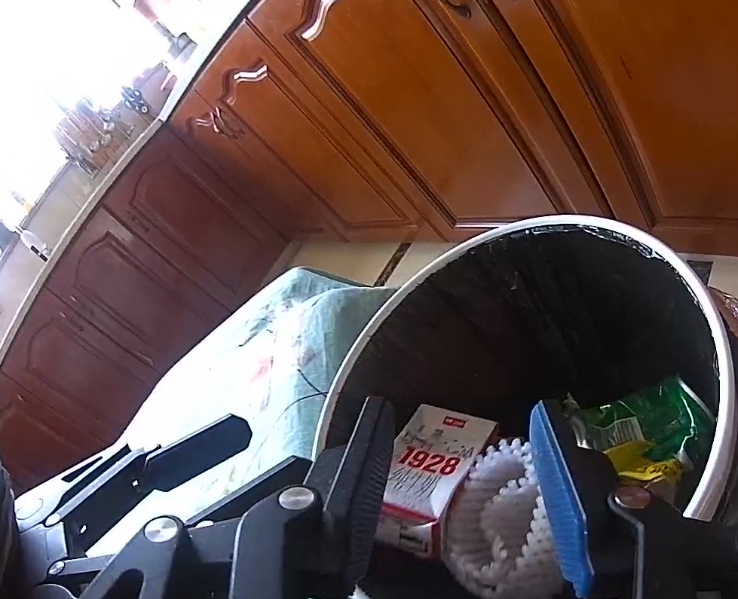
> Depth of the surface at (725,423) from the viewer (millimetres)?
101 millimetres
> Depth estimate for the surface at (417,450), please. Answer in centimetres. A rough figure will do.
22 centimetres
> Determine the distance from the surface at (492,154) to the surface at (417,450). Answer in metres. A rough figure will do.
0.58 metres
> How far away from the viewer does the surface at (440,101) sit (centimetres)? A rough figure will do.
64 centimetres
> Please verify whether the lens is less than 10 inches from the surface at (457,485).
yes
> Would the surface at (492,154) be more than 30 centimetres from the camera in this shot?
yes
